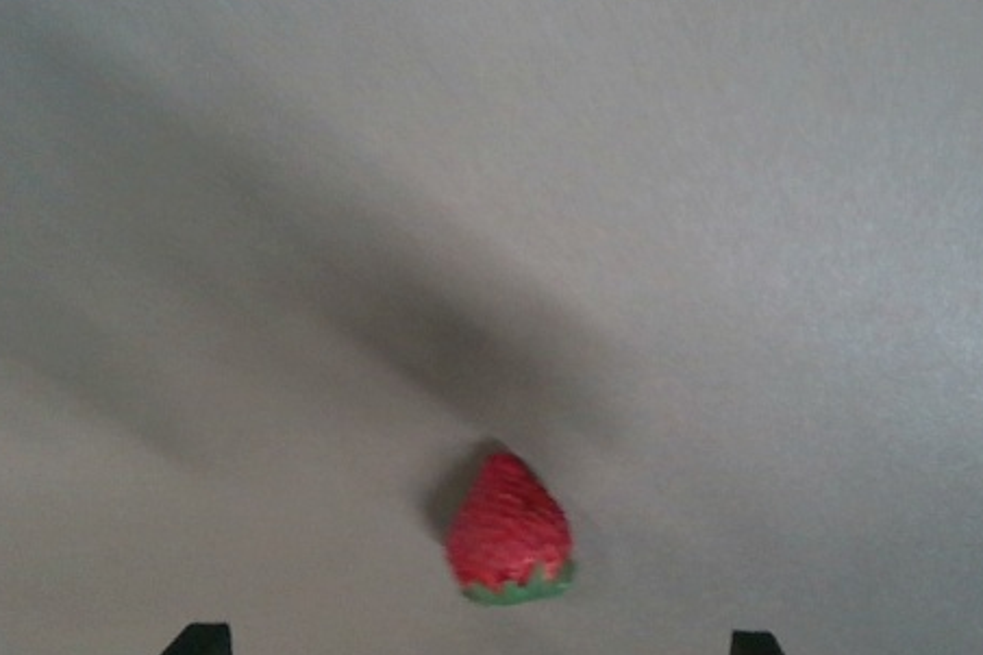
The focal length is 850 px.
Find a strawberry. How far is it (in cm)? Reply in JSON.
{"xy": [512, 536], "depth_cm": 19.9}
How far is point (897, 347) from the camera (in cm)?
20.8
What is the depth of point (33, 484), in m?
0.22
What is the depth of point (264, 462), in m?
0.22
